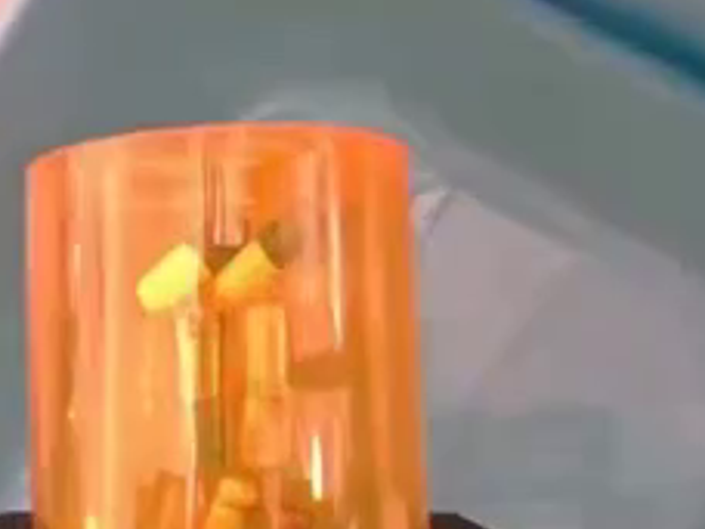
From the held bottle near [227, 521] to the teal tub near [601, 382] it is 12.7 centimeters.
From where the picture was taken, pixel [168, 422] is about 8.5 centimeters away.
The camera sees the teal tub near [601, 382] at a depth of 19.8 centimeters.
